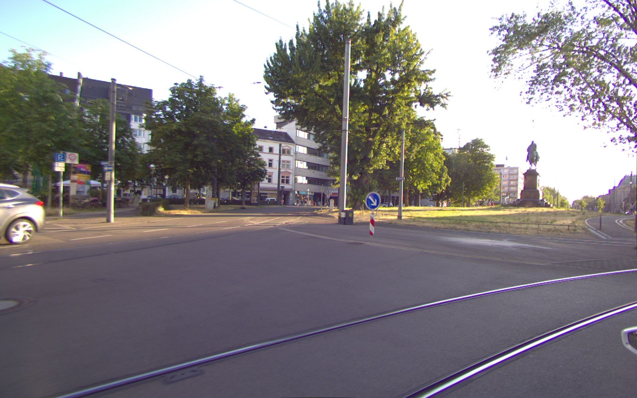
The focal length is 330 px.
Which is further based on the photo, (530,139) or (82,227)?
(530,139)

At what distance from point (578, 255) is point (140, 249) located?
42.6 feet

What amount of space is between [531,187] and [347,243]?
53.2 metres

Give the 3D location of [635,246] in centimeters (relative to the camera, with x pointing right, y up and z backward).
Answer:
(1231, -172, -1279)

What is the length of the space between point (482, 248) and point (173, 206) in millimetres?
30369

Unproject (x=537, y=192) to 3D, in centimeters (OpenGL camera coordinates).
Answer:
(3407, 138, -5142)

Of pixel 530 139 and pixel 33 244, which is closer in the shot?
pixel 33 244

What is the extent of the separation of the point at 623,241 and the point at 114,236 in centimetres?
2194

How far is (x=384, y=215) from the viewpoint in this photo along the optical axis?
89.6ft

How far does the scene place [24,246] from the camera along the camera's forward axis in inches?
346

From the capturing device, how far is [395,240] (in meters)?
11.8

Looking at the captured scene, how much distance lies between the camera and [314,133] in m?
35.6

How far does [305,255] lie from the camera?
8.37 metres

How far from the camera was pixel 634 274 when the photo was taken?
303 inches

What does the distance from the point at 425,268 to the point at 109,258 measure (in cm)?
708

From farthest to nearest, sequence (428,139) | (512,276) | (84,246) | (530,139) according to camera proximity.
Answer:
1. (530,139)
2. (428,139)
3. (84,246)
4. (512,276)

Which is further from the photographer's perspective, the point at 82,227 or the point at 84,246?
the point at 82,227

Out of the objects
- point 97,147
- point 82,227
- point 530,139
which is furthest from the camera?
point 530,139

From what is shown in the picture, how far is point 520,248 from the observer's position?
11132 mm

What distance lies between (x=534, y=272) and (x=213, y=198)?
3288cm

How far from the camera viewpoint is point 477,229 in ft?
63.6

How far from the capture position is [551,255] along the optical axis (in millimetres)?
10294

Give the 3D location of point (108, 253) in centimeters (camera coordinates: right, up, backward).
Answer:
(-518, -122, -798)
